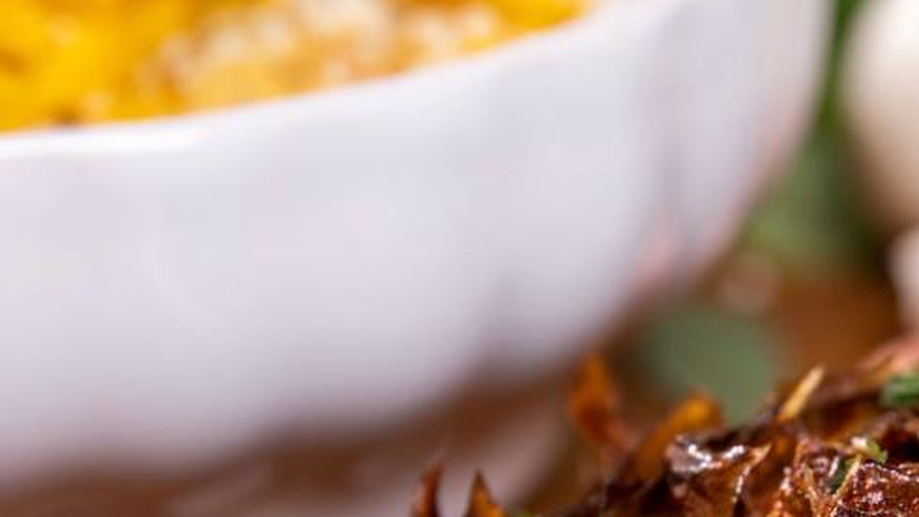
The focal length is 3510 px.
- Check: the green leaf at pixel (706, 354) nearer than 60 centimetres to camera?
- Yes.
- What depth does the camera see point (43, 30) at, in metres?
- 0.368 metres.
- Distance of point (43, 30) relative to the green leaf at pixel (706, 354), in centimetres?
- 13.0 centimetres.
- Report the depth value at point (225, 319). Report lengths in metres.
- 0.350 metres.
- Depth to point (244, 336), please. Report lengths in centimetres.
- 35.2 centimetres.
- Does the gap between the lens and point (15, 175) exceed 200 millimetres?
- Yes.
